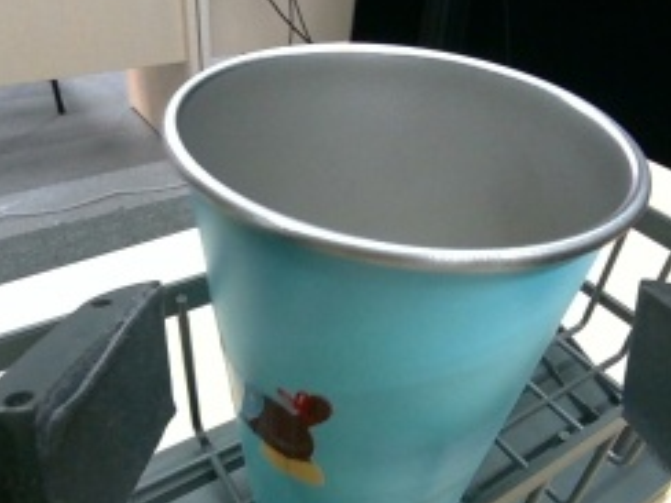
Query: Can the camera see the cup right now? Yes or no?
Result: Yes.
